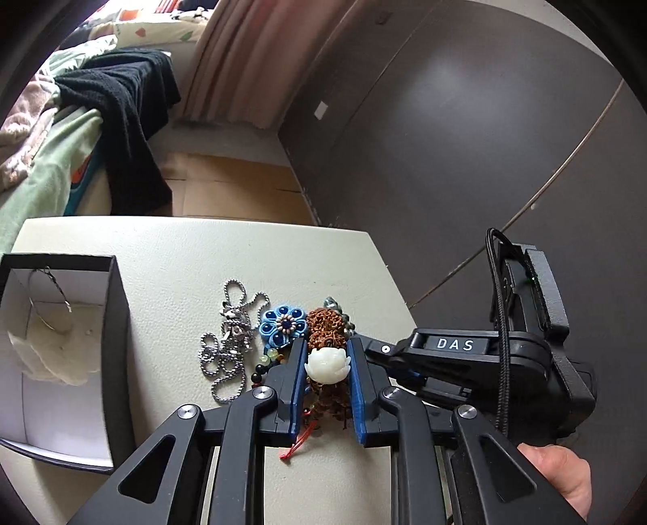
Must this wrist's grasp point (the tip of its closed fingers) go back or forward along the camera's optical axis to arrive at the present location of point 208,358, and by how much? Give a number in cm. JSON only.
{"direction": "forward", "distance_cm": 2.0}

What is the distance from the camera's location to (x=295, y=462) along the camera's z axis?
0.441ft

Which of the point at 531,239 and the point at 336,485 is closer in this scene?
the point at 336,485

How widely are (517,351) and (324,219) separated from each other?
0.960m

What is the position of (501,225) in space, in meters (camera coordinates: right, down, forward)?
(0.390, -0.122, 0.443)

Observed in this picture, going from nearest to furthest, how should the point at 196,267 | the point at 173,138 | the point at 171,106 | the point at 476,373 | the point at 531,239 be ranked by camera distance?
the point at 476,373 → the point at 196,267 → the point at 531,239 → the point at 171,106 → the point at 173,138

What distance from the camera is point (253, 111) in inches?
45.97

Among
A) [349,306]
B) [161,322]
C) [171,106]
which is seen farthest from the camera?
[171,106]

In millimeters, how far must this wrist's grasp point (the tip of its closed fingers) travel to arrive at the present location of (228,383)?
76

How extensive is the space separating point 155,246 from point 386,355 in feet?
0.651

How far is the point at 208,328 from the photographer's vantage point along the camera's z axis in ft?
0.535

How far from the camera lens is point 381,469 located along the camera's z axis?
15.2 centimetres

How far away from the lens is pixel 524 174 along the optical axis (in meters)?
0.378

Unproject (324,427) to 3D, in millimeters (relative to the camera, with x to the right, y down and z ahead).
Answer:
(-1, 108, 159)

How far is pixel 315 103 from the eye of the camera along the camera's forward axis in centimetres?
104.4

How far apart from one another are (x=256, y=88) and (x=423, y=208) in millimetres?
1166

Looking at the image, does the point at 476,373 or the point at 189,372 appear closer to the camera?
the point at 476,373

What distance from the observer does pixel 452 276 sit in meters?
0.555

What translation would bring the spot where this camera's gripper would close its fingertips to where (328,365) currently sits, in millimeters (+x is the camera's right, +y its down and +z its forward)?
(2, 3, -26)

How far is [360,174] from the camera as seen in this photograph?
81.5 cm

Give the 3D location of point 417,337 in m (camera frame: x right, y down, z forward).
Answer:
(0.044, 0.028, 0.112)

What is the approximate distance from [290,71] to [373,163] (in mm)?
856

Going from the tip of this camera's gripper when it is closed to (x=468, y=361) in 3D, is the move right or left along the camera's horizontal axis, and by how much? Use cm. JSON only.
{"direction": "right", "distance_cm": 6.2}

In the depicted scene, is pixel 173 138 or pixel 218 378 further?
pixel 173 138

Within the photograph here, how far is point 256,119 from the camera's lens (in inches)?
47.88

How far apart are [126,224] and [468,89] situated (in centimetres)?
78.9

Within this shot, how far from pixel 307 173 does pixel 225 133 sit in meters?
0.585
